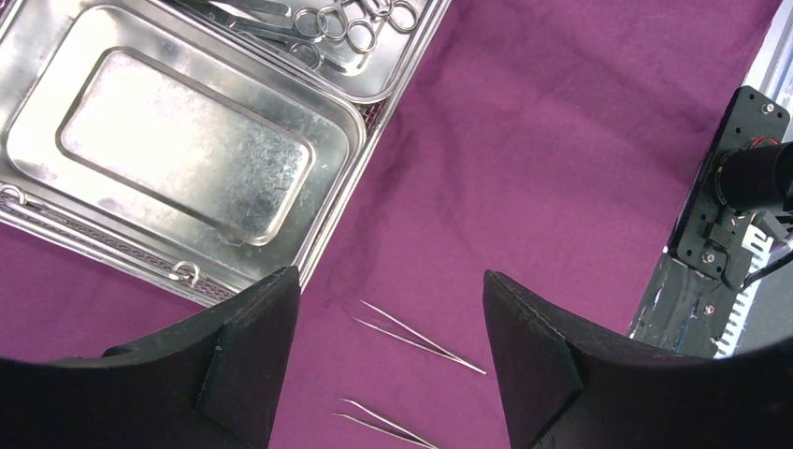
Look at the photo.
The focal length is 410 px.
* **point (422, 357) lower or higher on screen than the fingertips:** lower
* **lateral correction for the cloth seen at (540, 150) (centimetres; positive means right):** 14
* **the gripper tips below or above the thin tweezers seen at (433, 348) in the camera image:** above
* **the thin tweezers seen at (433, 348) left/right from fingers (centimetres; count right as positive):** 4
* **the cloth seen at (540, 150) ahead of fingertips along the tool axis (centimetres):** 22
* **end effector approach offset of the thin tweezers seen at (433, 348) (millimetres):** 66
